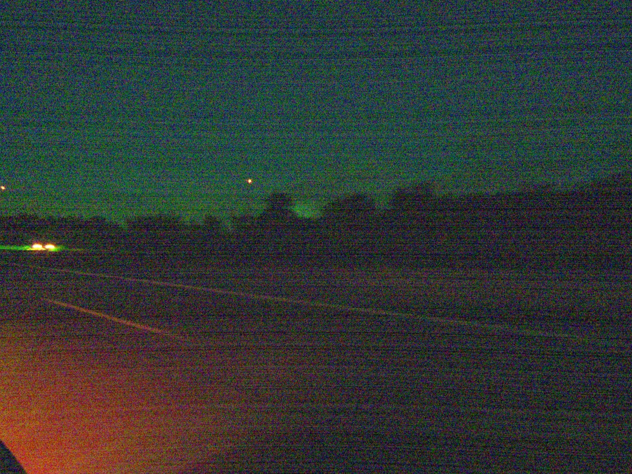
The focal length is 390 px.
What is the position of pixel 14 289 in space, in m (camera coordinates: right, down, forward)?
(-9.75, 1.65, 12.21)

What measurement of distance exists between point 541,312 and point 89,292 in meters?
11.6

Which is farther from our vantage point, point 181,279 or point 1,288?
point 181,279

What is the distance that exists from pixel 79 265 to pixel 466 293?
22685mm

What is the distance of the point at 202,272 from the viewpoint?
50.1 ft

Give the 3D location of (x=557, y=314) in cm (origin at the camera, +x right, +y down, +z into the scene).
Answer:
(460, 144, 782)

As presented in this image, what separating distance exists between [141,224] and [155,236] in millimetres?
3290

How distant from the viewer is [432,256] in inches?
1309

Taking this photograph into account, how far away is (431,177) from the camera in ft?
256

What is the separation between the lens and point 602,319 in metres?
7.36

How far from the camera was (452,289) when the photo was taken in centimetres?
921

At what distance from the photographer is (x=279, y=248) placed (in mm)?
42886

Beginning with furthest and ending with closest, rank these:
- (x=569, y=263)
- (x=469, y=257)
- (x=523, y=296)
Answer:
(x=469, y=257) → (x=569, y=263) → (x=523, y=296)

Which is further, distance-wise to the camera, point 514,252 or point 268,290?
point 514,252

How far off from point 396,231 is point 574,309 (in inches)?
1167

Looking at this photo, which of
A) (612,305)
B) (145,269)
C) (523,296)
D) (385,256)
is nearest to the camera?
(612,305)

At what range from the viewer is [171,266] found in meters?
16.8

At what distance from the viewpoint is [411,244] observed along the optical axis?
36005mm

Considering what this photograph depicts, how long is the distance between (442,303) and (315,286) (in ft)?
12.4

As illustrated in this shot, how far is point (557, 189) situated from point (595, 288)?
66.3m

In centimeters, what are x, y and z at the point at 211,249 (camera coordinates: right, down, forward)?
(-1361, 158, 5075)

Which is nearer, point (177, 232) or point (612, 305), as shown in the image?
point (612, 305)

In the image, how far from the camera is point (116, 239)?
6919 centimetres
